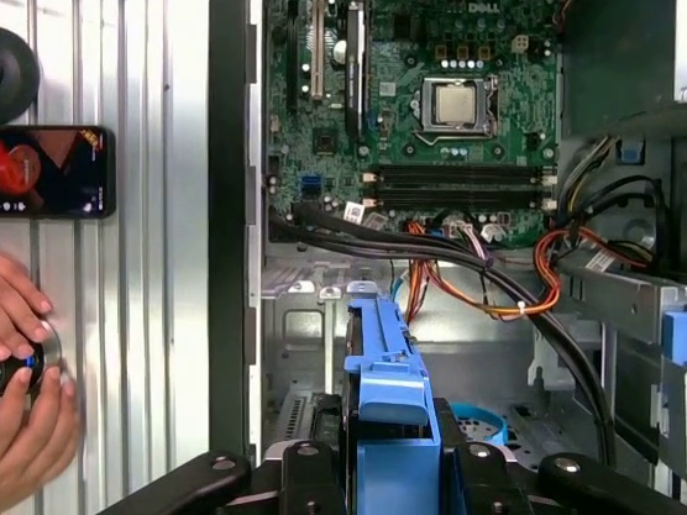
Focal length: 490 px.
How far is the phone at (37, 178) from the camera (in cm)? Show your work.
Actual span ≈ 7.6 cm
Edges: (37, 127), (37, 216)
Apparent span = 216 - 127 = 89 px
Distance from the camera = focal length · actual span / apparent span = 490 · 7.6 / 89 = 41.8 cm
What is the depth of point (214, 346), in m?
0.258
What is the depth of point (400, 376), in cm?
13.3
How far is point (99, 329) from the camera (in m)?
0.432
